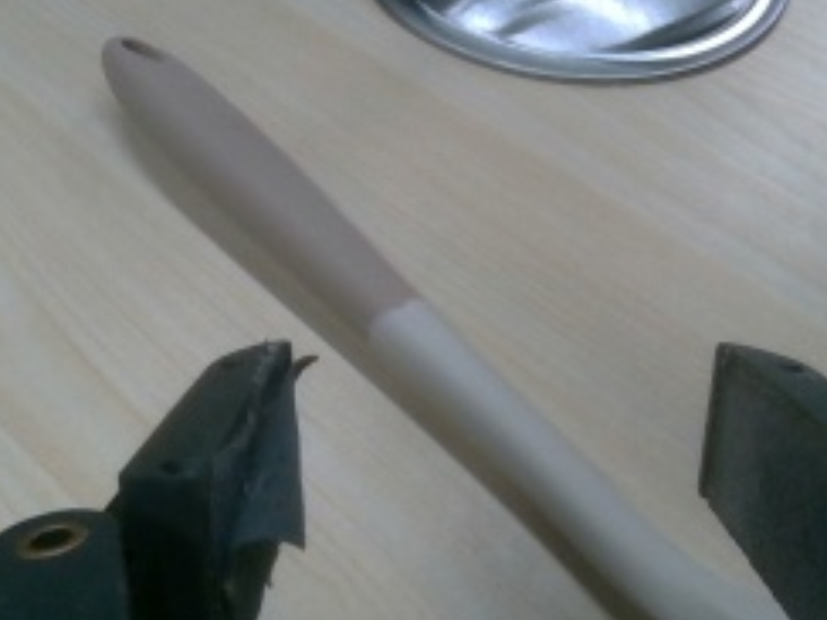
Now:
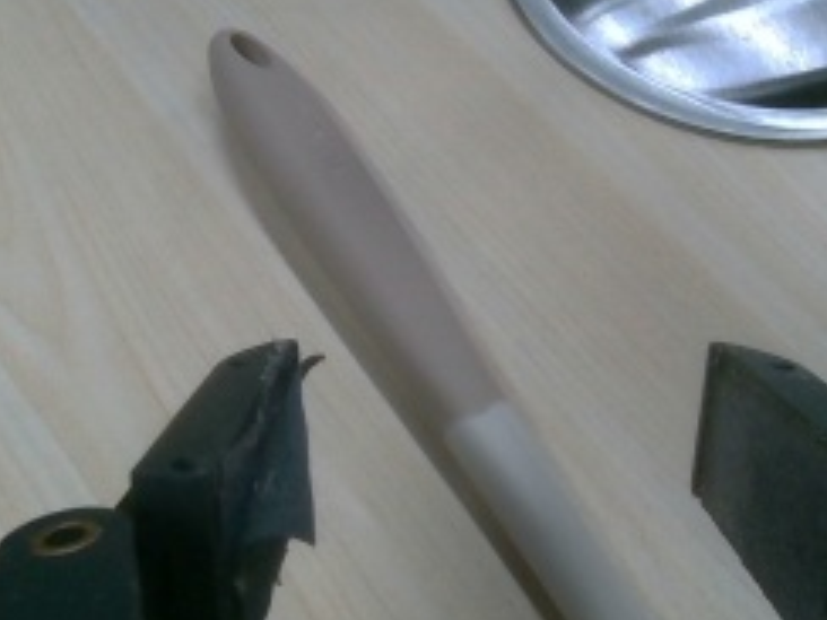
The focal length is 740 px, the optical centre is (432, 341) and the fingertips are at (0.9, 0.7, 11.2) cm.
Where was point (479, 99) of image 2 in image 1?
[359, 78]
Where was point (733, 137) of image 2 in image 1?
[591, 81]
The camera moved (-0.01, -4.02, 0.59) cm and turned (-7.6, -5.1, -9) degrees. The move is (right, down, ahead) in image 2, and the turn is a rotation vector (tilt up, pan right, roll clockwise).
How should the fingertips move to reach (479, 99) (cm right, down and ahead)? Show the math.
In image 1: (359, 78)
Lens distortion: small
Without the rotation = (359, 78) rotated by (7.6, 5.1, 9) degrees = (475, -41)
Shift in y = -41 - 99 = -140 px
Pixels from centre = -41 - 341 = -382 px
Depth = (focal length * move down - pixels from centre * move ahead) / shift = (740 * (-4.02) - (-382) * 0.59) / (-140) = (-2974.8 - (-225.38)) / (-140) = -2749.42 / (-140) = 19.6 cm
Right of the camera = (x - centre x) * depth / focal length = (479 - 432) * 19.6 / 740 = 1.2 cm
Down from the camera = (y - centre y) * depth / focal length = (99 - 341) * 19.6 / 740 = -6.4 cm
From the fingertips = (right, down, depth) - fingertips = (1.2, -6.4, 19.6) - (0.9, 0.7, 11.2) = (0.3, -7.1, 8.4) cm
Between the fingers? no
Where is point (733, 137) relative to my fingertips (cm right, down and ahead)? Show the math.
In image 1: (591, 81)
Lens distortion: small
Without the rotation = (591, 81) rotated by (7.6, 5.1, 9) degrees = (723, -7)
Shift in y = -7 - 137 = -144 px
Pixels from centre = -7 - 341 = -348 px
Depth = (focal length * move down - pixels from centre * move ahead) / shift = (740 * (-4.02) - (-348) * 0.59) / (-144) = (-2974.8 - (-205.32)) / (-144) = -2769.48 / (-144) = 19.2 cm
Right of the camera = (x - centre x) * depth / focal length = (733 - 432) * 19.2 / 740 = 7.8 cm
Down from the camera = (y - centre y) * depth / focal length = (137 - 341) * 19.2 / 740 = -5.3 cm
From the fingertips = (right, down, depth) - fingertips = (7.8, -5.3, 19.2) - (0.9, 0.7, 11.2) = (6.9, -6.0, 8.0) cm
Between the fingers? no
